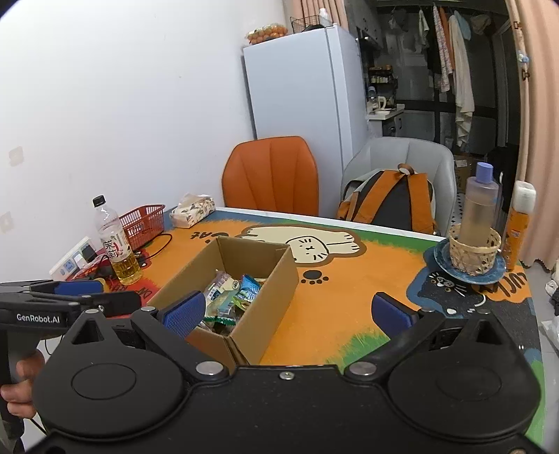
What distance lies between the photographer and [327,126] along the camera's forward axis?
1.182 meters

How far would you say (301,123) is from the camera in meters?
1.231

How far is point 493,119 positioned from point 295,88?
272.1cm

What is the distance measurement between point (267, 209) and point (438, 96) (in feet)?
8.827

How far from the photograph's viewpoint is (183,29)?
33.65 inches

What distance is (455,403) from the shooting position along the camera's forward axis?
37 mm

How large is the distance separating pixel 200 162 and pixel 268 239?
2.215ft

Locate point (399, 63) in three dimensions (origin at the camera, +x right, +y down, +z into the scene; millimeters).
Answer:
(1417, -2095, 2568)

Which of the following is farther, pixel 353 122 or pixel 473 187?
pixel 353 122

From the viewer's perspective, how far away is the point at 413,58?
2.502 m

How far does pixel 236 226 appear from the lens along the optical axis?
2.502 ft

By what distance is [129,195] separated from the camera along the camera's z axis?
0.848 meters

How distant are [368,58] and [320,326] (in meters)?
3.292

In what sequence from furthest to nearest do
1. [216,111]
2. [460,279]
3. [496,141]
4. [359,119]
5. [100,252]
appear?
1. [496,141]
2. [359,119]
3. [216,111]
4. [100,252]
5. [460,279]

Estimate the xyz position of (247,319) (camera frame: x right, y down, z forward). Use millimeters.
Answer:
(-48, 109, 303)

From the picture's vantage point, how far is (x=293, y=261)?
43.7 centimetres

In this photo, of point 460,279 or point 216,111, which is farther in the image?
point 216,111
